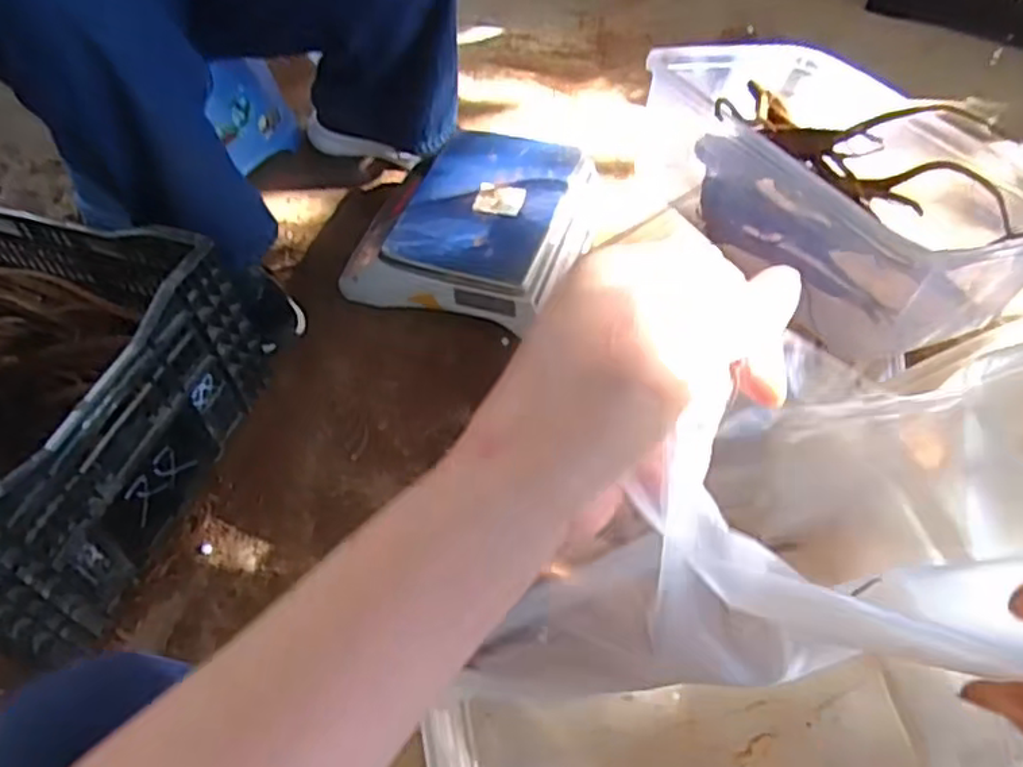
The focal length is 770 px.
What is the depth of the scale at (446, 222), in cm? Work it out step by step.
Opposite edges: (381, 207), (587, 249)
Physical size ≈ 27.9 cm
Size in the image = √((587 − 381)² + (249 − 207)²) = 210 px
Depth = focal length × physical size ÷ size in the image = 770 × 27.9 ÷ 210 = 102.3 cm
